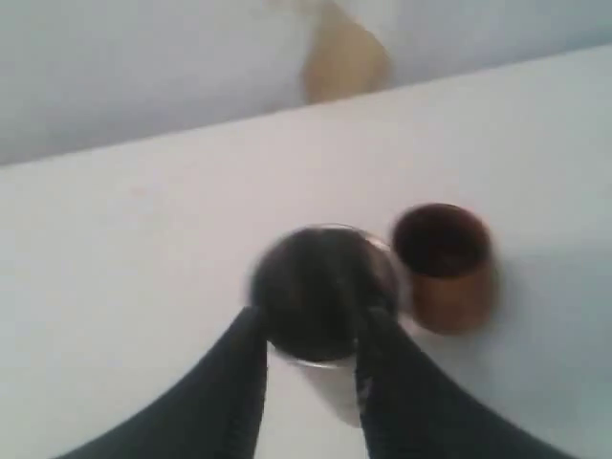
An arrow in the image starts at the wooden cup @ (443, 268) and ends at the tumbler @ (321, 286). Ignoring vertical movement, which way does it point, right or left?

Left

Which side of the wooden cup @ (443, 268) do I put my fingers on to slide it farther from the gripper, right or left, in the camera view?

Left

